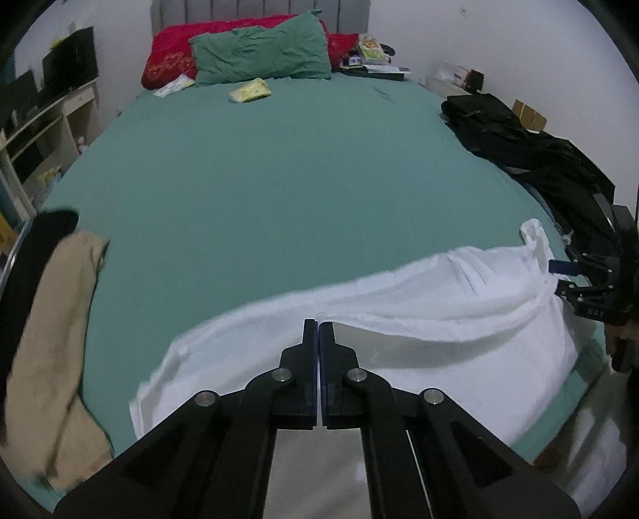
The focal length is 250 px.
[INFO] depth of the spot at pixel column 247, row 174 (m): 0.337
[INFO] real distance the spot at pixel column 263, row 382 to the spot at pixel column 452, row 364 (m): 0.179
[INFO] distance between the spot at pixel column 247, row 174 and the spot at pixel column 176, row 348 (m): 0.258
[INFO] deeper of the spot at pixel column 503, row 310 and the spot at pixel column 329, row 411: spot at pixel column 503, row 310
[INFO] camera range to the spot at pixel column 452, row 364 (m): 0.178
